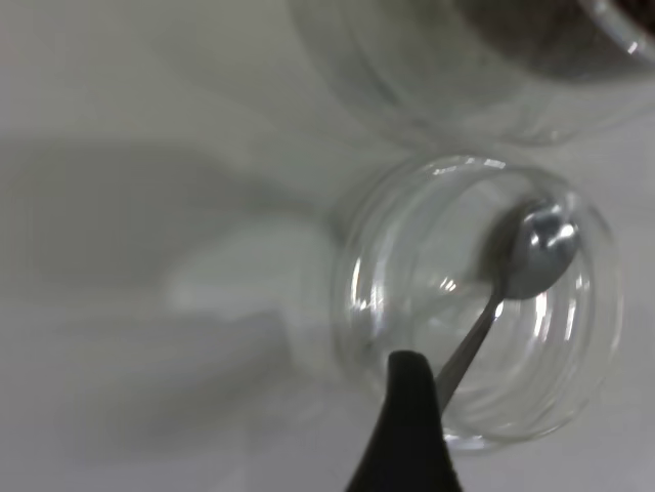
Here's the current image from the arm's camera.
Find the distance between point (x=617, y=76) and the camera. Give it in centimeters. Looks like 22.1 centimeters.
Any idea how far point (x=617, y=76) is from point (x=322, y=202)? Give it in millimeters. Just about 120 millimeters.
